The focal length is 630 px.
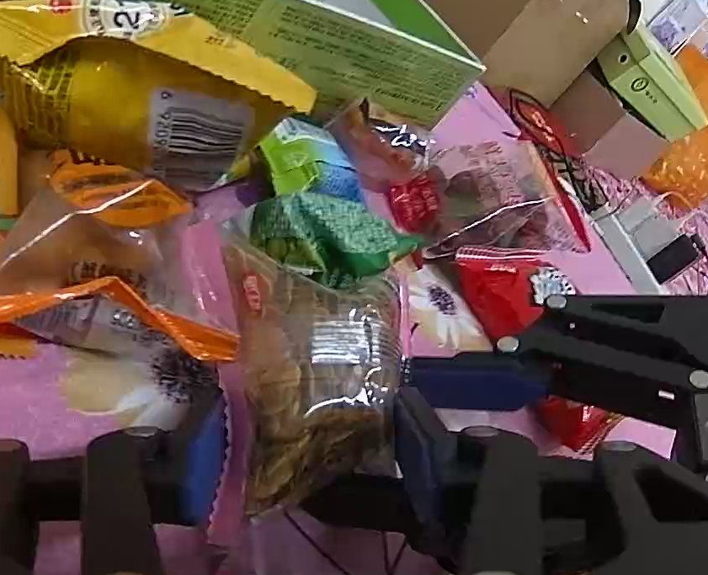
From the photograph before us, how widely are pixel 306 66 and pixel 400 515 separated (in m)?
0.170

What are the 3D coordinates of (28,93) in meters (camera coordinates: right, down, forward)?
(-0.080, -0.048, 0.135)

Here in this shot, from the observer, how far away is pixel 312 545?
0.160 metres

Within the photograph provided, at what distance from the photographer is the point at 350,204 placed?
0.661 feet

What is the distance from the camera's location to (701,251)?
2.395ft

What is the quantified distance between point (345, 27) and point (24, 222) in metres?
0.149

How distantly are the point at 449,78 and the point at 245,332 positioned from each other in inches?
7.72

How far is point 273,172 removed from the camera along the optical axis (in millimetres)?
219

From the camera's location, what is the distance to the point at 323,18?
0.215 meters

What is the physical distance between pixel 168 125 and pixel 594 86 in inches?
37.20

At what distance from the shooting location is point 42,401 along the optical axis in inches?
5.34

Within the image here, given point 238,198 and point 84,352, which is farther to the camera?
point 238,198

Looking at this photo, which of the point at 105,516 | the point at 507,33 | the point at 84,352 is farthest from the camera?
the point at 507,33

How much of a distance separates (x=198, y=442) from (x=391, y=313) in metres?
0.059

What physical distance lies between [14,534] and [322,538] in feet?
0.344

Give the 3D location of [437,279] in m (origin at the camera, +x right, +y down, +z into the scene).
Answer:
(0.038, -0.004, 0.283)

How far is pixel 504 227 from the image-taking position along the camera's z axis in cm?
28.3

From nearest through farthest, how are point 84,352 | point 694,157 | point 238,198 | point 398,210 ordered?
point 84,352, point 238,198, point 398,210, point 694,157

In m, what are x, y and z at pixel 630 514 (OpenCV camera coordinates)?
(0.037, 0.030, 0.074)

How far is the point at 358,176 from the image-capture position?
0.914 feet

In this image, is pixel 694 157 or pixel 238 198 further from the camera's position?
pixel 694 157

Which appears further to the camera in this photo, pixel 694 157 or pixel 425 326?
pixel 694 157

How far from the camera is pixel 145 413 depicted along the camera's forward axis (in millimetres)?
153
